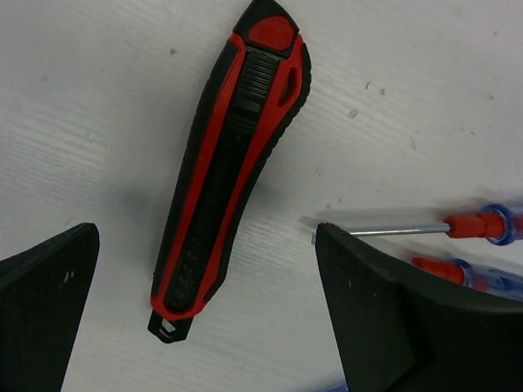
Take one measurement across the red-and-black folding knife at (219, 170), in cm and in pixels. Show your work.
True size ≈ 15.4 cm
Endpoints: (148, 328), (289, 17)
Size in pixels = √((289 - 148)² + (328 - 17)²) = 341 px
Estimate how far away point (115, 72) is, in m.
0.160
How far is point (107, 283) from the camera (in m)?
0.188
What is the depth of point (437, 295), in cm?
7.6
